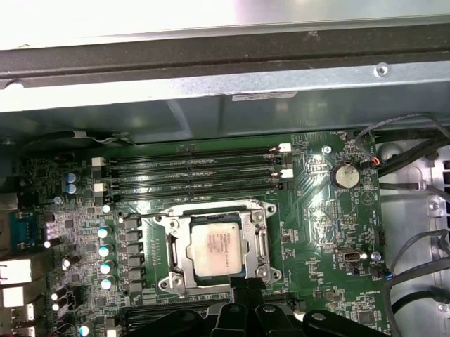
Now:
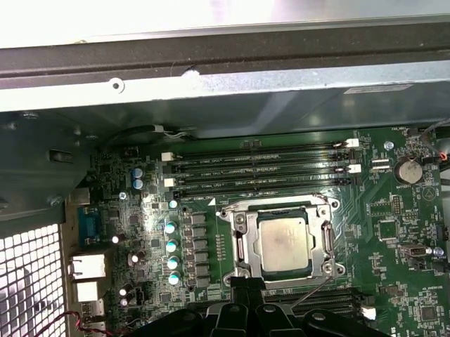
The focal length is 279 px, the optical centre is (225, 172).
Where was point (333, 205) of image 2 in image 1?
[270, 210]
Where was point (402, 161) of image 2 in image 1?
[339, 166]
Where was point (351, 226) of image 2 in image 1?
[288, 231]
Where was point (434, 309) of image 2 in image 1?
[372, 313]
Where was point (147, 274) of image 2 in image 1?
[82, 279]
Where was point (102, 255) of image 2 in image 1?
[28, 260]
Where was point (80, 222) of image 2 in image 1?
[12, 227]
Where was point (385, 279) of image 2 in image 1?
[322, 284]
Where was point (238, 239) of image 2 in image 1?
[172, 244]
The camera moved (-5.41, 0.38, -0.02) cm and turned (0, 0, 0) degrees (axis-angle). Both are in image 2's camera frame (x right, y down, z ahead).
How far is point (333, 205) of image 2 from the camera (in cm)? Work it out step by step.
Same point in image 1: (270, 210)
Lens distortion: small
Corrected for the turn = (270, 210) rotated by (0, 0, 0) degrees = (270, 210)
Disparity in x = 270 − 333 = -63 px
Pixels from centre = 270 − 225 = 45 px
Depth = (focal length × move right − pixels from centre × move ahead) ÷ disparity = (279 × (-5.41) − 45 × (-0.02)) ÷ (-63) = (-1509.39 − (-0.9)) ÷ (-63) = -1508.49 ÷ (-63) = 23.9 cm
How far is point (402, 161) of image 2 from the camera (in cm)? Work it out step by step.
Same point in image 1: (339, 166)
Lens distortion: small
Corrected for the turn = (339, 166) rotated by (0, 0, 0) degrees = (339, 166)
Disparity in x = 339 − 402 = -63 px
Pixels from centre = 339 − 225 = 114 px
Depth = (focal length × move right − pixels from centre × move ahead) ÷ disparity = (279 × (-5.41) − 114 × (-0.02)) ÷ (-63) = (-1509.39 − (-2.28)) ÷ (-63) = -1507.11 ÷ (-63) = 23.9 cm
